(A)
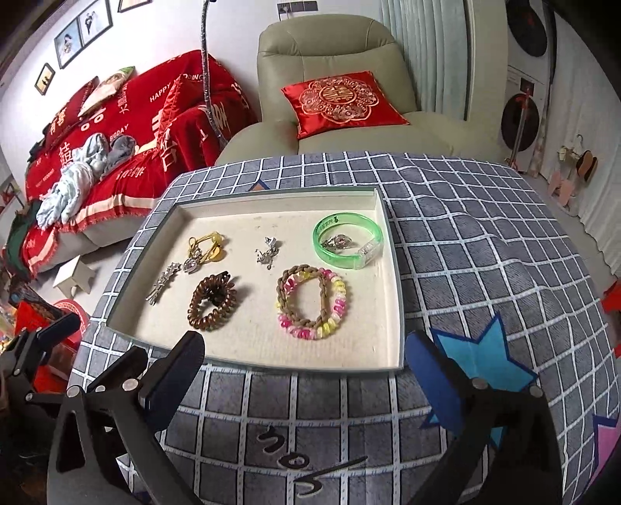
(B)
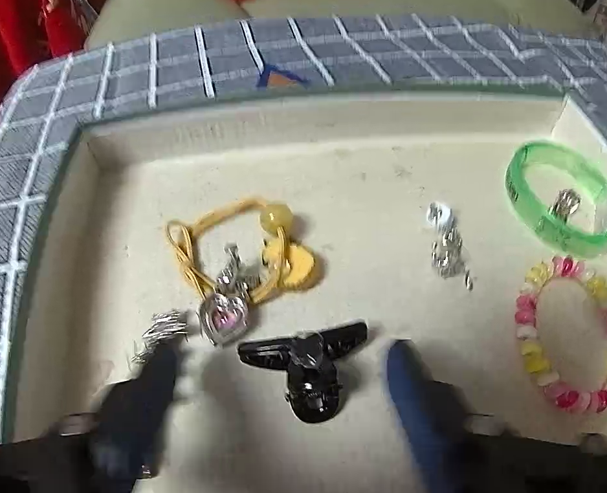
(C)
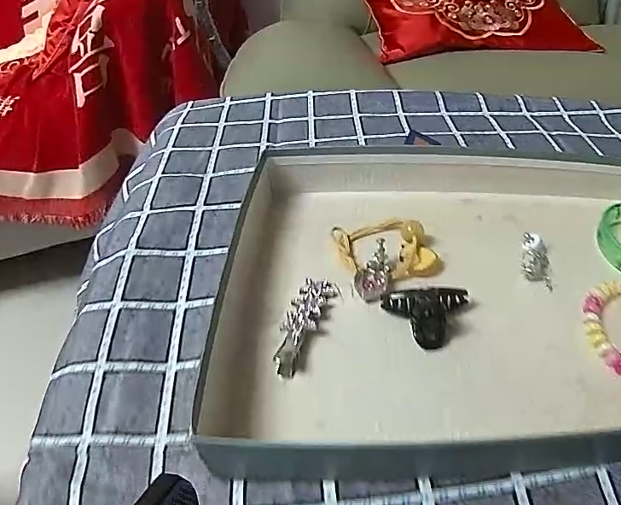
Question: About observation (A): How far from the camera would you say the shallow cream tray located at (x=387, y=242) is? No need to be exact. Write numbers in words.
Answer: twenty-two centimetres

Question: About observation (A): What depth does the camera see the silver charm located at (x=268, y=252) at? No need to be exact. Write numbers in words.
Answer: twenty-six centimetres

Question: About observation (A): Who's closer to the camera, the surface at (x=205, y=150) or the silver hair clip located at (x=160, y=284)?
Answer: the silver hair clip located at (x=160, y=284)

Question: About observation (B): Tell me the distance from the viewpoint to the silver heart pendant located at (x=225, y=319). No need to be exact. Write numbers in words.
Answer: fourteen centimetres

